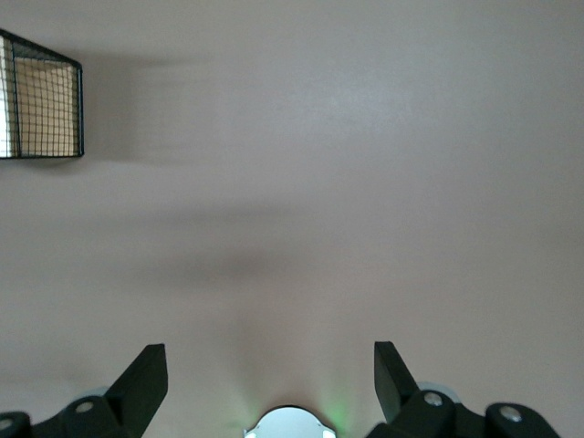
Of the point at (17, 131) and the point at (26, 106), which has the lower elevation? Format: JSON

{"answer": "point at (26, 106)"}

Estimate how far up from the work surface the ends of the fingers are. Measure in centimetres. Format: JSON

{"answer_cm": 48.0}

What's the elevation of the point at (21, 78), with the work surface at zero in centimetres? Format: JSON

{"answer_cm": 11.5}

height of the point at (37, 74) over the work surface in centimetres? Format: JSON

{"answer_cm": 7.9}

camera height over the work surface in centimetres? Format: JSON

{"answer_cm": 62.7}

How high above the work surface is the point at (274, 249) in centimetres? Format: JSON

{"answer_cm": 0.0}

